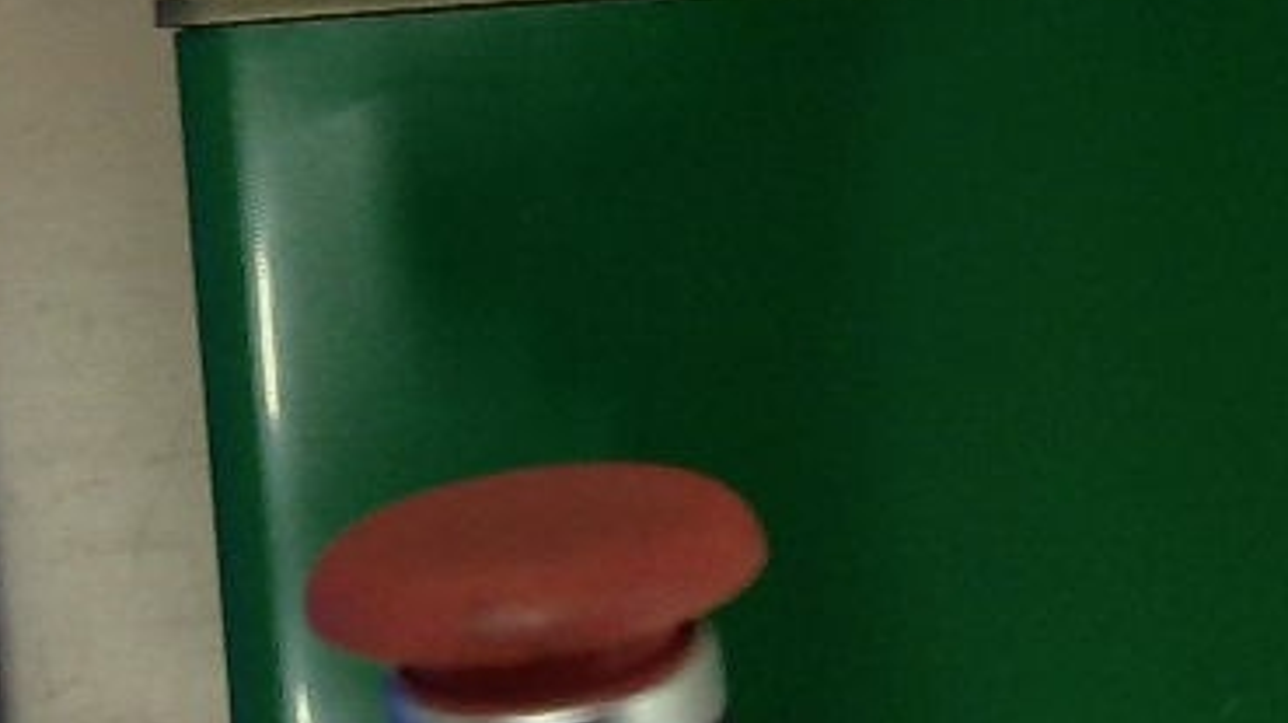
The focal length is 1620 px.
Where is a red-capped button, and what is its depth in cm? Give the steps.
Pixel: (542, 578)
Endpoints: (312, 583), (748, 583)
Size in the image = 748 - 312 = 436 px
True size ≈ 4.1 cm
Distance = focal length × true size / size in the image = 1620 × 4.1 / 436 = 15.2 cm
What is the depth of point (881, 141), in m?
0.270
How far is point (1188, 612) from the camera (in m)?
0.282
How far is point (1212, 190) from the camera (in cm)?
27.1
